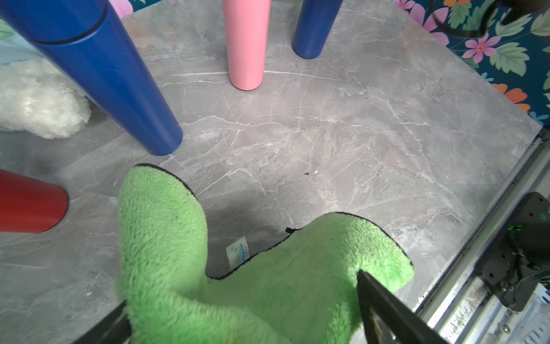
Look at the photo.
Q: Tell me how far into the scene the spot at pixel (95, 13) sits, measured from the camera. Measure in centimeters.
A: Depth: 14.0 cm.
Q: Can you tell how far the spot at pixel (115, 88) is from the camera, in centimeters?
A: Roughly 18.3 cm from the viewpoint.
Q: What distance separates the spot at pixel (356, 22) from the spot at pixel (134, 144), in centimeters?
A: The distance is about 53.8 cm.
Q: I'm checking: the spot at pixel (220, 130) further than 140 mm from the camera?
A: yes
